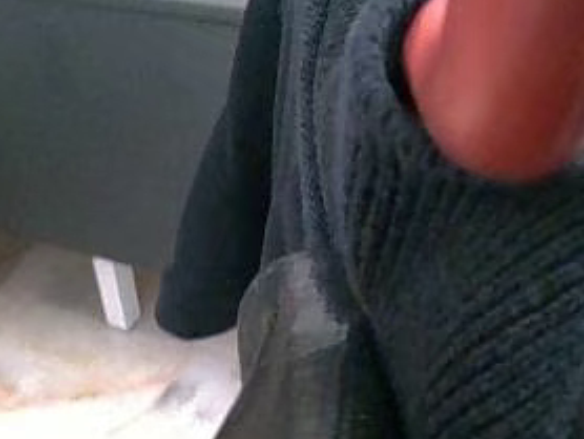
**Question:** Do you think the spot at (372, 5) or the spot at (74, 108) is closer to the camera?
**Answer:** the spot at (372, 5)

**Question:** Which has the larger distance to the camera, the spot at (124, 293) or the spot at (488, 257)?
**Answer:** the spot at (124, 293)

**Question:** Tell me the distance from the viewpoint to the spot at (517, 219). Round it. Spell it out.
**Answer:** six centimetres

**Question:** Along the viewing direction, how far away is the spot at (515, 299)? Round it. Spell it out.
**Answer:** six centimetres

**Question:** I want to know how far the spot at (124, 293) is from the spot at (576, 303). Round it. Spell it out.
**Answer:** one hundred sixteen centimetres

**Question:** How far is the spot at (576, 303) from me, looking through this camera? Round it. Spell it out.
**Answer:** six centimetres

